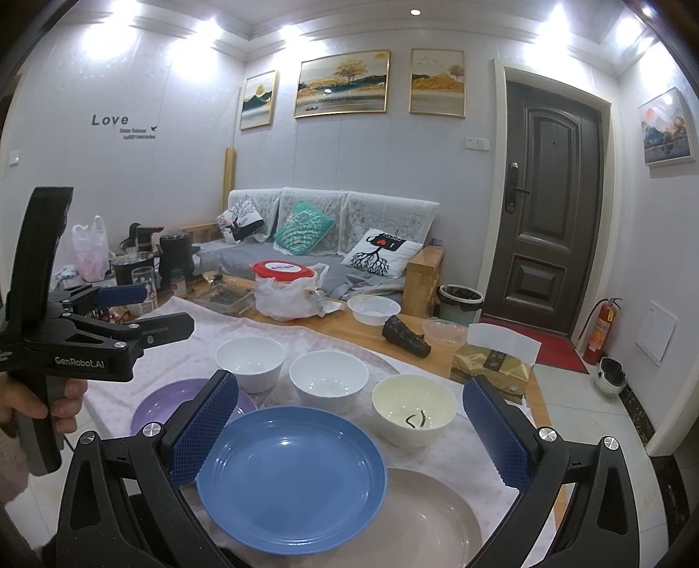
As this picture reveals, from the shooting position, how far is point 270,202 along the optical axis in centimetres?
204.2

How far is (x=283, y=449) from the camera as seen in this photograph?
27.9cm

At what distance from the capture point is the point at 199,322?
594 mm

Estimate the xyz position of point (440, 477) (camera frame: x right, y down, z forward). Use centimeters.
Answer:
(11.7, 23.0, 27.4)

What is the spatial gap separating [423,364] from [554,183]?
192.1 centimetres

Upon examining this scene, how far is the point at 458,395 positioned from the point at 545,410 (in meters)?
0.196

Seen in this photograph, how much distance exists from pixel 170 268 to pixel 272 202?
56.78 inches

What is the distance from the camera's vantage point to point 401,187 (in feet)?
5.703

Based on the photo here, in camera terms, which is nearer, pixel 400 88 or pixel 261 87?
pixel 400 88

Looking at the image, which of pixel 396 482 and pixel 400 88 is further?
pixel 400 88

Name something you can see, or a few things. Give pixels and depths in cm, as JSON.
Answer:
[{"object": "blue plate", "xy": [288, 476], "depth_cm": 24.6}, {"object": "beige plate", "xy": [428, 520], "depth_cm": 21.1}]

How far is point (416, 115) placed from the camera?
152.5cm

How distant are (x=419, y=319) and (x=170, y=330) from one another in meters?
0.676

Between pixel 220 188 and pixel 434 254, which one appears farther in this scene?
pixel 220 188

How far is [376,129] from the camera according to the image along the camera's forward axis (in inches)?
65.56

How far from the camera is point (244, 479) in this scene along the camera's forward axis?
0.755 feet

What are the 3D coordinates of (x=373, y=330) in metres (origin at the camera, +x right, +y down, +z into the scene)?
(0.061, 0.080, 0.662)

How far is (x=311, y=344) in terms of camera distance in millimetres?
545
